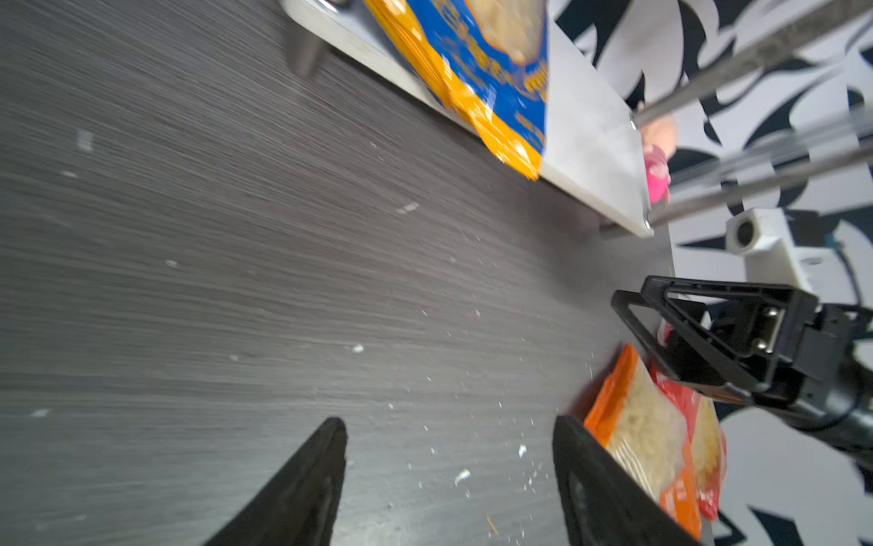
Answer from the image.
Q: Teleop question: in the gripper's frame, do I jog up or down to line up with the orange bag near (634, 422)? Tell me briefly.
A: Shift down.
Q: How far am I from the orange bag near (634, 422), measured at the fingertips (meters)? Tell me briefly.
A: It's 0.363 meters.
